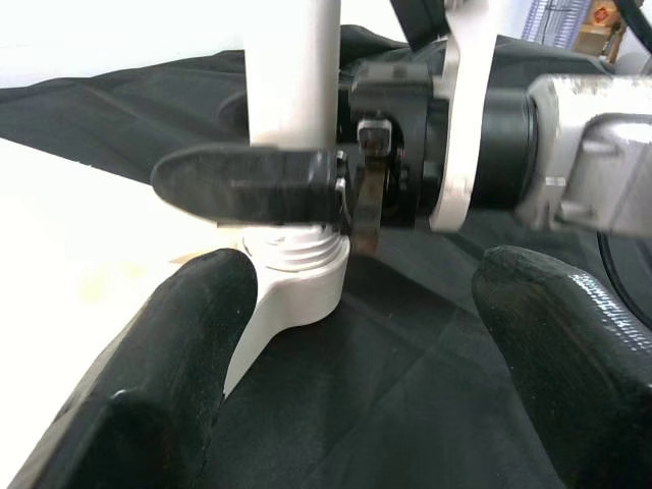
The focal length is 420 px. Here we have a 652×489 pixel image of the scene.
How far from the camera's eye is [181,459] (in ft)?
0.20

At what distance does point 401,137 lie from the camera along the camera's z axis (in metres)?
0.14

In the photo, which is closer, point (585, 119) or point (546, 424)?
point (546, 424)

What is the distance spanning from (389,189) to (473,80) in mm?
43

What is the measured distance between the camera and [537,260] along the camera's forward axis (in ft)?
0.27

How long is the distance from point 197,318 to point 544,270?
6.4 cm

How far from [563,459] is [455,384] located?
6.54 inches

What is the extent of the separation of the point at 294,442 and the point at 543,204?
152 mm

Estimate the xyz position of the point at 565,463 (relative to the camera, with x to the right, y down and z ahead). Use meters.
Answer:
(0.039, 0.037, 0.068)

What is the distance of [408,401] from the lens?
216 millimetres

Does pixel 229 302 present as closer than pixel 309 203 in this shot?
Yes

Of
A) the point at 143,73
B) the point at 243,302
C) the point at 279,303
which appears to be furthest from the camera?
the point at 143,73

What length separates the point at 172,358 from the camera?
0.06 metres

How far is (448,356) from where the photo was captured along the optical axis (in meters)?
0.24

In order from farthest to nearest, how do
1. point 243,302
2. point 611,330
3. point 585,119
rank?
point 585,119 → point 243,302 → point 611,330

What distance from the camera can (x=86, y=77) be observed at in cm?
59.3

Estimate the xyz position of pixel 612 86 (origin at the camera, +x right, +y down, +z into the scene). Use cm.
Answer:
(9.2, -5.1, 13.5)

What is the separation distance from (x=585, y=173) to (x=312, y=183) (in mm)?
89

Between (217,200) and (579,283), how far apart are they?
108mm

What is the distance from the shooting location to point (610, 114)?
12.8 cm

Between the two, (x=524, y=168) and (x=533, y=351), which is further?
(x=524, y=168)

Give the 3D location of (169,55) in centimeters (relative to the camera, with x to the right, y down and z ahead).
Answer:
(-27.5, -31.5, 69.8)

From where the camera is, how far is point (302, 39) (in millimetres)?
145
